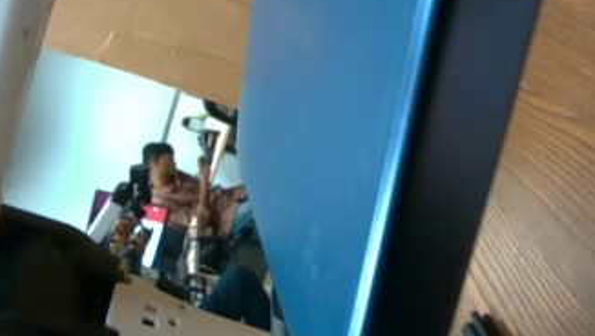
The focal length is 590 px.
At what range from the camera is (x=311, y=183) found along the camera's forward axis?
5.7 cm

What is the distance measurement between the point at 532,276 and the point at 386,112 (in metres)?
0.541

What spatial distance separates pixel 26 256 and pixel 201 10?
0.567 metres

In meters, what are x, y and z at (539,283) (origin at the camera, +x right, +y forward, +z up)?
(0.214, 0.515, -0.102)

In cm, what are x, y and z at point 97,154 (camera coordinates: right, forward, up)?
(-120.3, 359.6, 8.2)

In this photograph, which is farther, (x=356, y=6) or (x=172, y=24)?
(x=172, y=24)

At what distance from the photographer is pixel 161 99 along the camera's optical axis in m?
3.590

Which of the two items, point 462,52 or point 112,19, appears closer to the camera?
point 462,52

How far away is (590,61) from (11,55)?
489mm

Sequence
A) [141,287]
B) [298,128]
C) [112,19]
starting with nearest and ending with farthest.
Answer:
[298,128] < [141,287] < [112,19]

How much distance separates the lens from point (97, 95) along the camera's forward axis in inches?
139.19

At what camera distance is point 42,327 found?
292mm

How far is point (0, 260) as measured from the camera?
1.016 feet

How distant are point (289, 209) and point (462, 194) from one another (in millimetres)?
29

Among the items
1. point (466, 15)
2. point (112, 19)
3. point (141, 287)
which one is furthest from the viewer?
point (112, 19)

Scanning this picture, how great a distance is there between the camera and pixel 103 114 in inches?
140.02

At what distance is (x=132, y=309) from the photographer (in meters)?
0.334

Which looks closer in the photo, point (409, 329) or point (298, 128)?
point (409, 329)

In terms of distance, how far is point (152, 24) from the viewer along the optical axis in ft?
2.678

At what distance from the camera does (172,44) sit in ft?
2.716

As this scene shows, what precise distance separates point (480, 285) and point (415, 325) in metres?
0.592

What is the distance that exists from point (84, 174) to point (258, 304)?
189.8cm

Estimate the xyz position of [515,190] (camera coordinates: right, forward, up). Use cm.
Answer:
(21.8, 58.7, -2.3)
